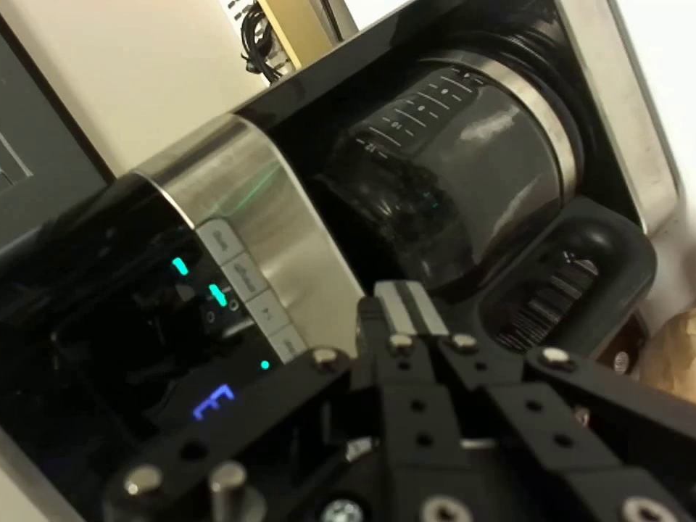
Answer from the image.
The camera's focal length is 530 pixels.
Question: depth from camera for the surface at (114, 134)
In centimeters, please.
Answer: 51.7 centimeters

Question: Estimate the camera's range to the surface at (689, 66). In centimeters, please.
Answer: 29.0 centimeters

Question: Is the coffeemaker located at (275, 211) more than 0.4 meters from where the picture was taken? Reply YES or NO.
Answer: NO

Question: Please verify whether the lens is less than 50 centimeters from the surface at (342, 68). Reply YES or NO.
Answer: YES

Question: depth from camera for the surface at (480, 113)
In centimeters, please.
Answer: 28.2 centimeters

